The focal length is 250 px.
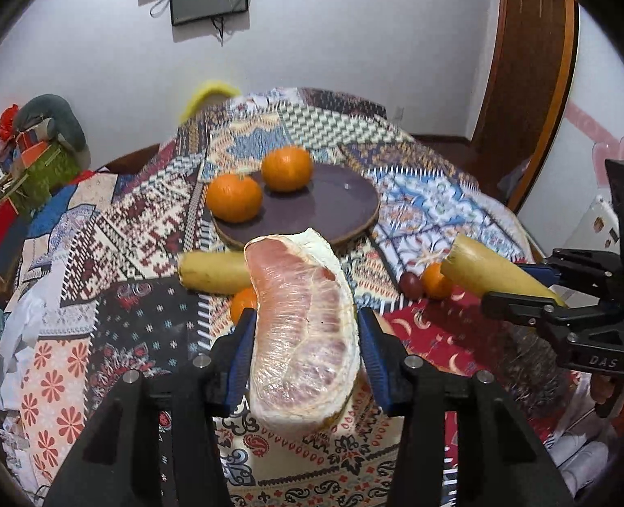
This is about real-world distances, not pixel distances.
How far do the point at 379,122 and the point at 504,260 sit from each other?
57.3 cm

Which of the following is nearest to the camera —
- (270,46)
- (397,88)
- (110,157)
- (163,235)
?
(163,235)

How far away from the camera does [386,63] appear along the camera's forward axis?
122.3 cm

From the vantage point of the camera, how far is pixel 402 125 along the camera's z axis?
1647 mm

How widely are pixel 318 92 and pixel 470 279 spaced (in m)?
0.67

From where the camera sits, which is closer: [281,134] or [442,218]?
[442,218]

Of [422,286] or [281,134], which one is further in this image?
[281,134]

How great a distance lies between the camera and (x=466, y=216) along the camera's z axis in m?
0.30

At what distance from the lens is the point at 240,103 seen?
52.1 centimetres

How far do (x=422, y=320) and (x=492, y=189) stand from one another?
1849mm

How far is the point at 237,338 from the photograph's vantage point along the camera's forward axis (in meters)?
0.09

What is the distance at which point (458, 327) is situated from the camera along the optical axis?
0.18 metres

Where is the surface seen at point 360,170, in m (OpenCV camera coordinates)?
(0.074, -0.125, 0.358)

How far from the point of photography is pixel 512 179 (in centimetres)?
124.7

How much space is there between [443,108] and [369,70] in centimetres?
78.8

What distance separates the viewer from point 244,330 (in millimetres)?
96

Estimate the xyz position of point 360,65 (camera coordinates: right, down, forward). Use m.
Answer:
(0.305, -1.168, 1.213)
